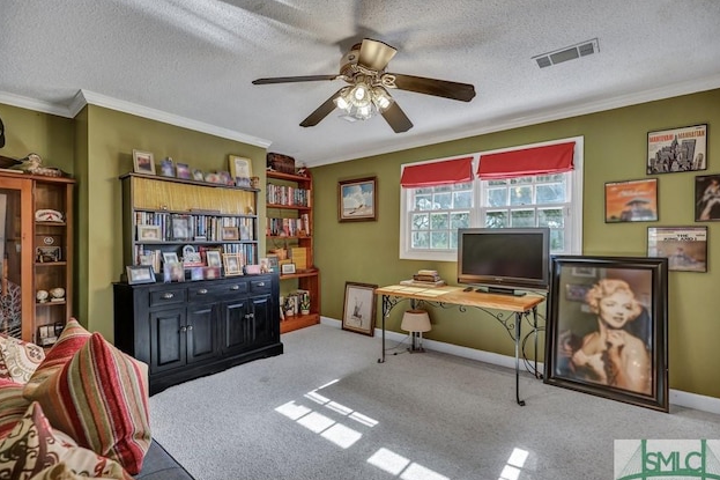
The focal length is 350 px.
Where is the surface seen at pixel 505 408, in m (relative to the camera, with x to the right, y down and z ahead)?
(1.10, 1.27, 2.62)

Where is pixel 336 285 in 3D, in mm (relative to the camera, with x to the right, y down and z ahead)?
(-334, 654, 5068)

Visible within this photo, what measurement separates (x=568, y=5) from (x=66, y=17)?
103 inches

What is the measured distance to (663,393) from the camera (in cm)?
254

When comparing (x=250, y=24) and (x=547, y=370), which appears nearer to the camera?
(x=250, y=24)

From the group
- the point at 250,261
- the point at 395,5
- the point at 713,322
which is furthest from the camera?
the point at 250,261

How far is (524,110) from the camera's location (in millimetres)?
3197

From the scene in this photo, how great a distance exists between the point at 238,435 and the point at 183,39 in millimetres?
2471

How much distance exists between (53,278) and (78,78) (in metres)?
1.72

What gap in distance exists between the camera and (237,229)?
151 inches

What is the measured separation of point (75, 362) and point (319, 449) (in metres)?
1.53

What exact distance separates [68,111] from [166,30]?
1.91 metres

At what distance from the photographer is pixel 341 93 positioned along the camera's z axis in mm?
2122

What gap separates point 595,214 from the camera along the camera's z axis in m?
3.05

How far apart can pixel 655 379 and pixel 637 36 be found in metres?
2.35

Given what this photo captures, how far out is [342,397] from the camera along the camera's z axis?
9.22ft

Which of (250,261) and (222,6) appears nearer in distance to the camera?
(222,6)

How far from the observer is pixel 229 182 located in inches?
149

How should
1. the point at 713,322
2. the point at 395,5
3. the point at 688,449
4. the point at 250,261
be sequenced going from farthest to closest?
1. the point at 250,261
2. the point at 713,322
3. the point at 688,449
4. the point at 395,5

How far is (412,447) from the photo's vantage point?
2143 millimetres

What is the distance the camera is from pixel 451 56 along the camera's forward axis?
2253 millimetres

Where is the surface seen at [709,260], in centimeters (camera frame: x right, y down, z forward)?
(260, 16, 259)

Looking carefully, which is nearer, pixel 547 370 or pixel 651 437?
pixel 651 437
